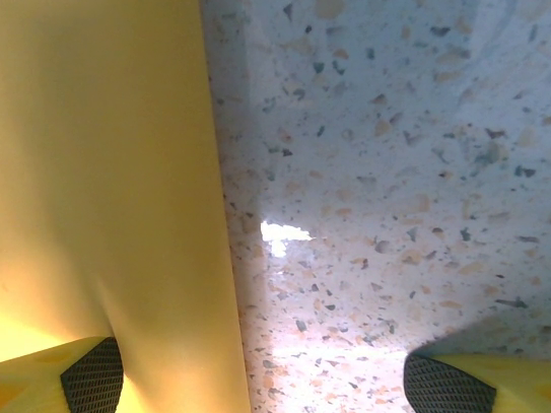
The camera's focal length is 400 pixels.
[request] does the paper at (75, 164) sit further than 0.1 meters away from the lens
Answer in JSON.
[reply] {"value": false}
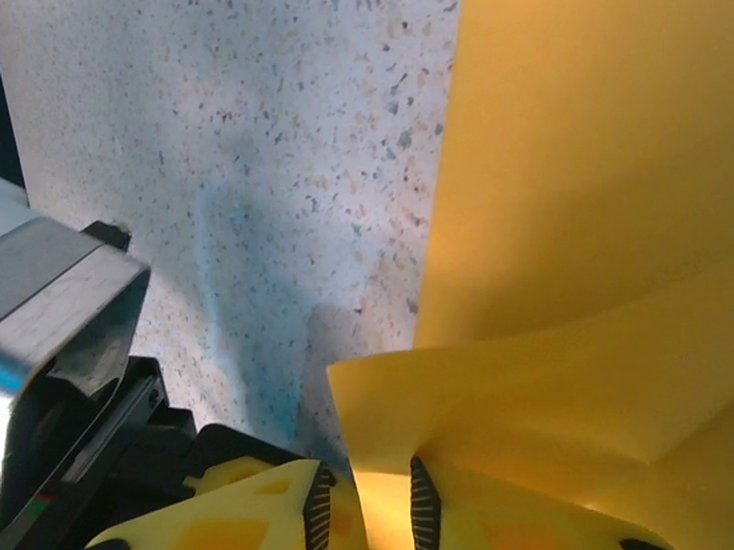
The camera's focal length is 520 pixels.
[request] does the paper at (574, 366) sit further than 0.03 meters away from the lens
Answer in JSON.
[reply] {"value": true}
